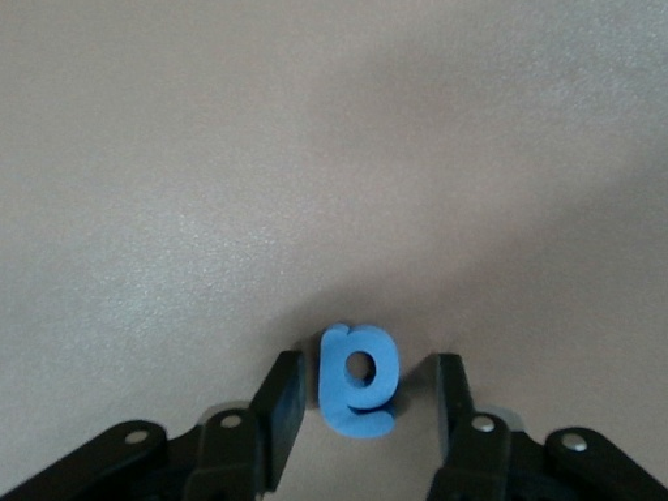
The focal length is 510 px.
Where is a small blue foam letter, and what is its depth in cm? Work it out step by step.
Pixel: (354, 406)
Endpoints: (356, 436), (361, 325)
Apparent span = sqrt((361 - 356)**2 + (436 - 325)**2) = 111 px
Physical span ~ 3.4 cm
Depth = focal length * physical span / apparent span = 510 * 3.4 / 111 = 15.6 cm
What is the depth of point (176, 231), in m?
0.157
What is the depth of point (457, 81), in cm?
15.1
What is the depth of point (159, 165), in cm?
15.6
